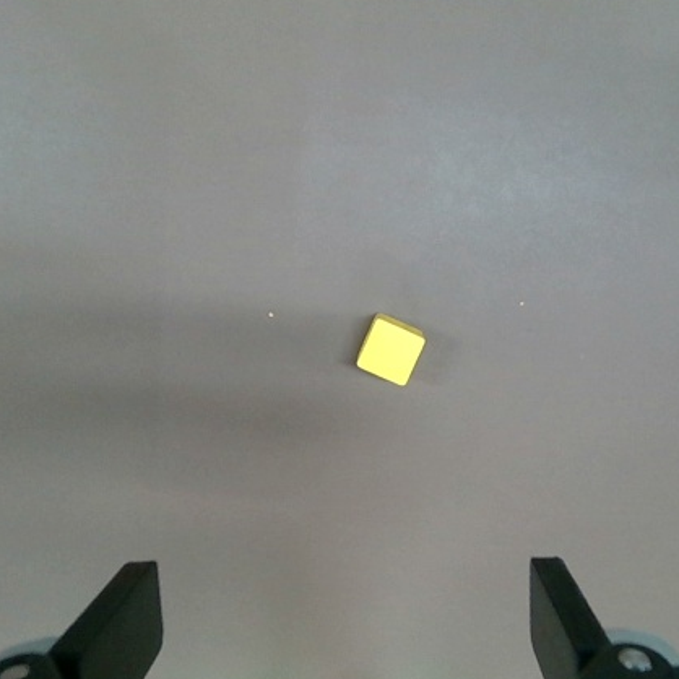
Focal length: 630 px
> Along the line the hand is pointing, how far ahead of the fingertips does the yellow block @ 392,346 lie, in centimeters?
approximately 41.0 centimeters
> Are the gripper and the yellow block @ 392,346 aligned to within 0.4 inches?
no
